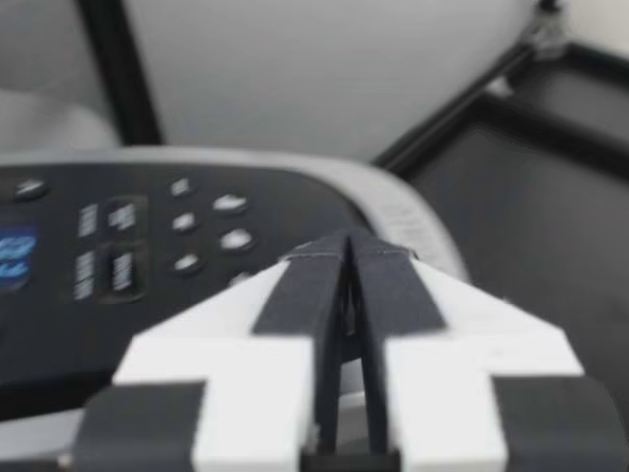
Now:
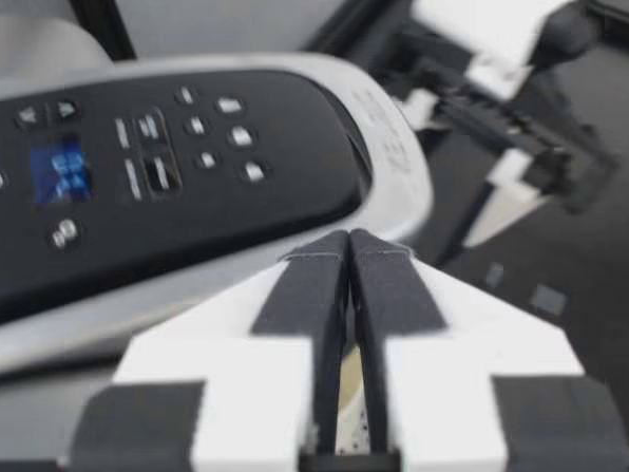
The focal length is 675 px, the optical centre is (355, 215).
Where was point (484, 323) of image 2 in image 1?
on the gripper
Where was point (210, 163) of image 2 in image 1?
[190, 264]
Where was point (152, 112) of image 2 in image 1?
[136, 200]
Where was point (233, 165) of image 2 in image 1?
[219, 269]
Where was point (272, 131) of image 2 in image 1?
[276, 237]
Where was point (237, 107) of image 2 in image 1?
[240, 205]
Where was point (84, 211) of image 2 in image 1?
[15, 307]
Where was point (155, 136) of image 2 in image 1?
[131, 228]
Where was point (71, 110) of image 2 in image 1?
[38, 189]
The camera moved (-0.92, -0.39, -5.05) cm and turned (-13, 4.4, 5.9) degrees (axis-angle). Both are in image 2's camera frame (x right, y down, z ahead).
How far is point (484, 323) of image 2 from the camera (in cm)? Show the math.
Same point in image 1: it moves with the camera, so can't triangulate
Depth: about 7.3 cm
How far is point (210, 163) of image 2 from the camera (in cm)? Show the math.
Same point in image 1: (190, 264)
Lens distortion: small
Corrected for the turn = (190, 264) rotated by (13, -4.4, -5.9) degrees = (131, 130)
Parallax in x = 131 - 210 = -79 px
Pixels from centre = 131 - 355 = -224 px
Depth = (focal length * move right - pixels from centre * move ahead) / parallax = (675 * (-0.92) - (-224) * (-5.05)) / (-79) = (-621 - 1131.2) / (-79) = -1752.2 / (-79) = 22.2 cm
